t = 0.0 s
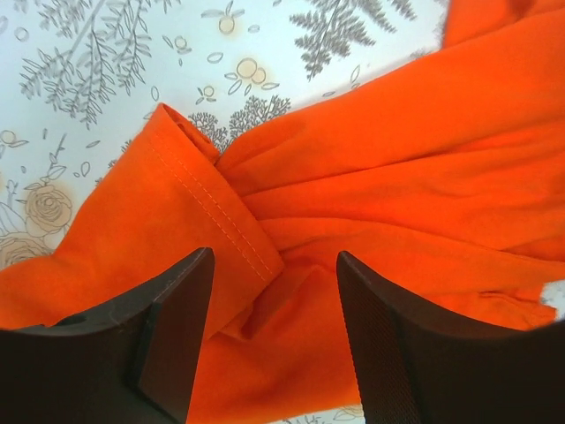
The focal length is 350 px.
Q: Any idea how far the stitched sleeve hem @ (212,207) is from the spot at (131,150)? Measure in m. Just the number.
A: 0.055
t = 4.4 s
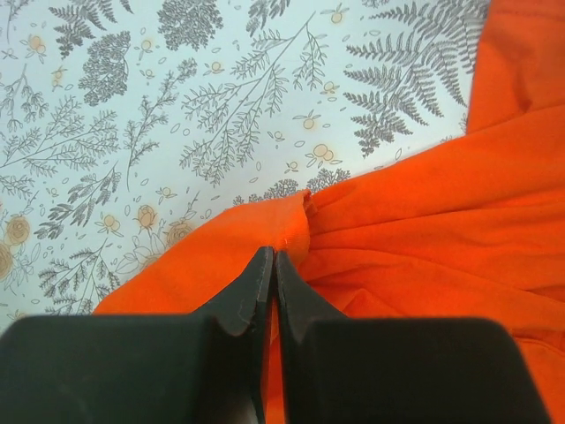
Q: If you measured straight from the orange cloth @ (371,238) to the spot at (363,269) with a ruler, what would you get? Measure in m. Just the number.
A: 0.023
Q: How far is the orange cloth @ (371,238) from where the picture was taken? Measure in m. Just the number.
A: 0.247
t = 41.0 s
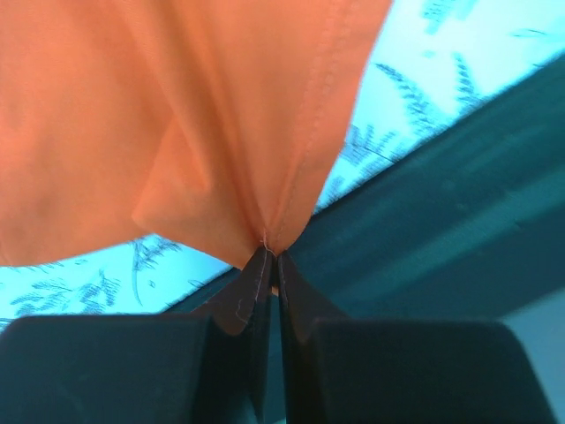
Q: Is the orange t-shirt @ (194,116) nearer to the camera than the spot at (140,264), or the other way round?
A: orange t-shirt @ (194,116)
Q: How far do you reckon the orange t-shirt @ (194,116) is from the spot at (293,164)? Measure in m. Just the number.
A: 0.042
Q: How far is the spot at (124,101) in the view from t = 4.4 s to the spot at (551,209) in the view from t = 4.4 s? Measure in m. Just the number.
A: 0.348
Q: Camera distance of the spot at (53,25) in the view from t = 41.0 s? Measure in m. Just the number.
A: 0.112
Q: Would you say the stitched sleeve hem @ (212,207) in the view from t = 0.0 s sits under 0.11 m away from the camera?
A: No.
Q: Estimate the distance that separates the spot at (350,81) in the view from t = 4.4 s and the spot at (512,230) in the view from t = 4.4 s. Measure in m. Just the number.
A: 0.160
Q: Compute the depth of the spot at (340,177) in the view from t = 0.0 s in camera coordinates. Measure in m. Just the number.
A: 0.181
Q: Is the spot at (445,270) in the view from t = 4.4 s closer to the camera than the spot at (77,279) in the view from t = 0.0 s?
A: No.
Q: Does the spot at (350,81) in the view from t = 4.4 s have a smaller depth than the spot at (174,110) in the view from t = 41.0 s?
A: No.
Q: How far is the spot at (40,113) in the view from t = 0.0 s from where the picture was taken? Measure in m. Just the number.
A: 0.189
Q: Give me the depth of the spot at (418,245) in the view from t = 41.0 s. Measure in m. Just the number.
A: 0.164
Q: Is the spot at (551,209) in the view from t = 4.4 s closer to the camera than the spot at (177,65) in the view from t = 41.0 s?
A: No.
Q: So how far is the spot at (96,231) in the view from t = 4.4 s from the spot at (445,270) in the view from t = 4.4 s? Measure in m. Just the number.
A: 0.295
